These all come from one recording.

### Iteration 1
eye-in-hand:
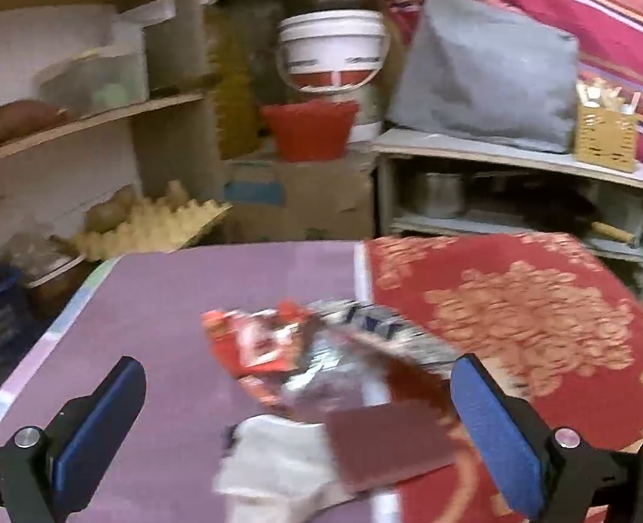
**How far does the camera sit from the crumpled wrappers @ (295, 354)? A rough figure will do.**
25 cm


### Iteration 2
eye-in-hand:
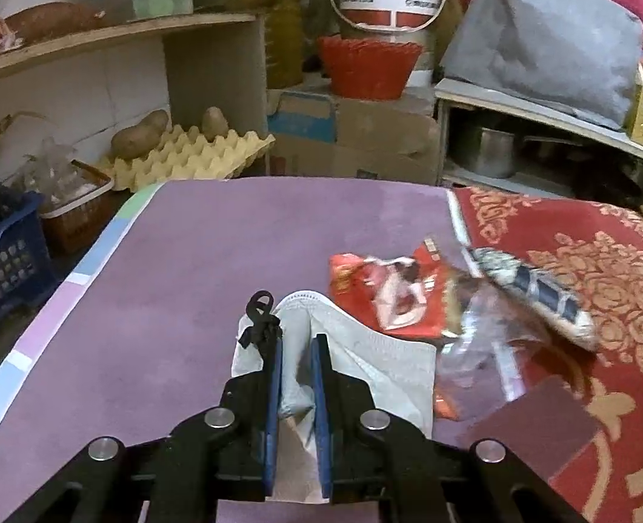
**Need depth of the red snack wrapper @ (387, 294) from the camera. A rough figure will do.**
21 cm


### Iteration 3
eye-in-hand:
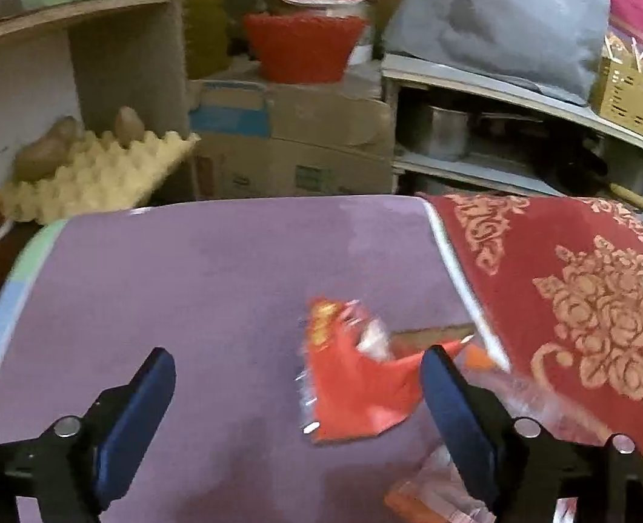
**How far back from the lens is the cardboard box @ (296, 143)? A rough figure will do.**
60 cm

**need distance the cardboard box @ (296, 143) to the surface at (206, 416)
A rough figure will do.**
51 cm

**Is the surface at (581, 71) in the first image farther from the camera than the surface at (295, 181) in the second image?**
yes

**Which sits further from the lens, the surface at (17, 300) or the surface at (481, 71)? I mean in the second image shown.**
the surface at (481, 71)

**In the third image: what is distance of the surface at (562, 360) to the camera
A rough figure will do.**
21 cm

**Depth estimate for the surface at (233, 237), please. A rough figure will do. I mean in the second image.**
34 cm

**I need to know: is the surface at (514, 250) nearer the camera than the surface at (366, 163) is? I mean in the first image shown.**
yes

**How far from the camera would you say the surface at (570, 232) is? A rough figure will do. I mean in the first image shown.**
74 cm

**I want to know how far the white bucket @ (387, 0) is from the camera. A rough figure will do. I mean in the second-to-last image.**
73 cm

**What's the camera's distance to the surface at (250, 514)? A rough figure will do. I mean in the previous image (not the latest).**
15 cm

